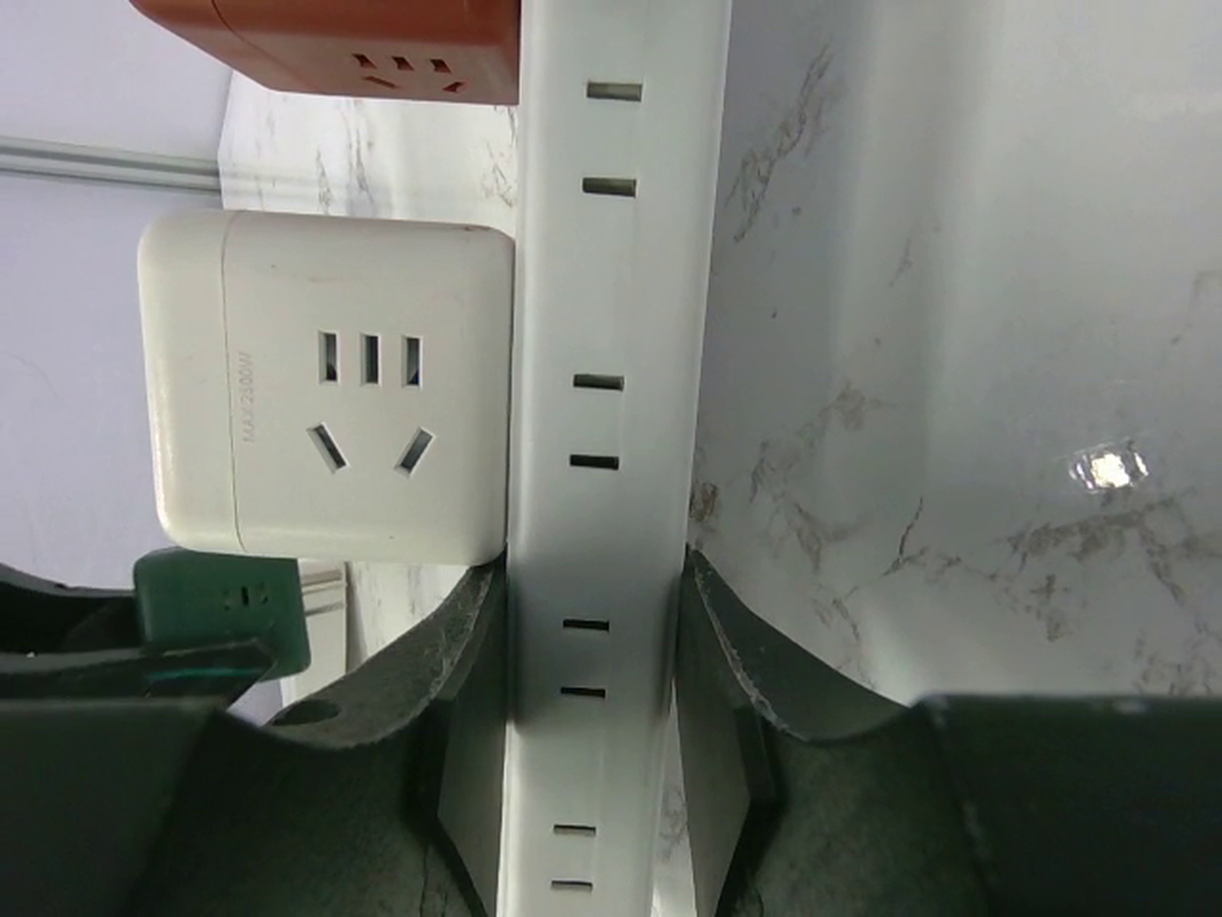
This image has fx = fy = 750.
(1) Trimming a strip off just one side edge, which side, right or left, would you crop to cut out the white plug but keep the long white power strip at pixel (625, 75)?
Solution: Left
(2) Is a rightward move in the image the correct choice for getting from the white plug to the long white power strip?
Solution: Yes
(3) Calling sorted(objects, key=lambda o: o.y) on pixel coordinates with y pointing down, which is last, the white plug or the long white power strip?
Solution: The white plug
